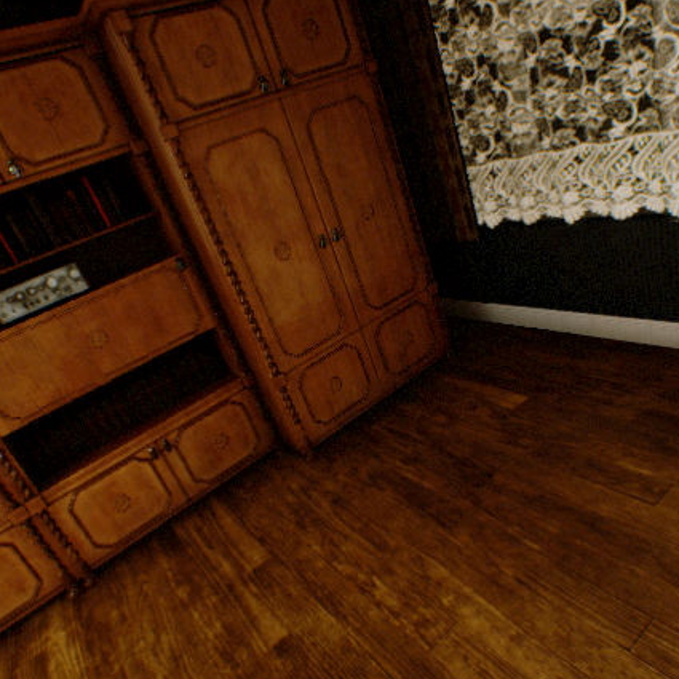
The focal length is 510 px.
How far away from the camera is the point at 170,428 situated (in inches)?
117

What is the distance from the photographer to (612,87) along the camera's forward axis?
1788 centimetres

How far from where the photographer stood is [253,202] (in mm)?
2783

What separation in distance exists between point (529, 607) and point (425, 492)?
81cm

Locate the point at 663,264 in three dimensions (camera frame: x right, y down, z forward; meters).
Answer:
(1.80, -0.41, 2.82)

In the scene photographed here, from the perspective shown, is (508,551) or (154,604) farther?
(154,604)

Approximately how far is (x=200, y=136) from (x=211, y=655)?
240cm

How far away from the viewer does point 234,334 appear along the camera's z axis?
3105mm

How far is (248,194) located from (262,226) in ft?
0.60

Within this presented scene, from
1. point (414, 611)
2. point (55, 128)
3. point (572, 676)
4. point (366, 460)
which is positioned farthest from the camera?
point (366, 460)

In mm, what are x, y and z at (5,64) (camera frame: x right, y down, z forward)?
(-1496, -1228, 2343)

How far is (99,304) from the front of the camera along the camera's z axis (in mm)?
2680

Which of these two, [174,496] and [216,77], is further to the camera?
[174,496]

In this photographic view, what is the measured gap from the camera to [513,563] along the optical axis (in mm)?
2048

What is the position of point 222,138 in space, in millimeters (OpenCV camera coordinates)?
(-596, -1025, 2650)

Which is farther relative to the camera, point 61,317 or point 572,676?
point 61,317

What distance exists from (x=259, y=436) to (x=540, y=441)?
1.69m

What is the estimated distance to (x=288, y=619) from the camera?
7.12 feet

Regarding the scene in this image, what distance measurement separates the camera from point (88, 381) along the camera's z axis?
2699 millimetres

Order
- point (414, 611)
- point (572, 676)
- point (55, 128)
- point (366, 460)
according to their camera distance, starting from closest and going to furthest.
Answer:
point (572, 676) < point (414, 611) < point (55, 128) < point (366, 460)

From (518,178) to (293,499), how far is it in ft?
32.4

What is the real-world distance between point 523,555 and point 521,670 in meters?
0.48

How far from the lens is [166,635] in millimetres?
2318
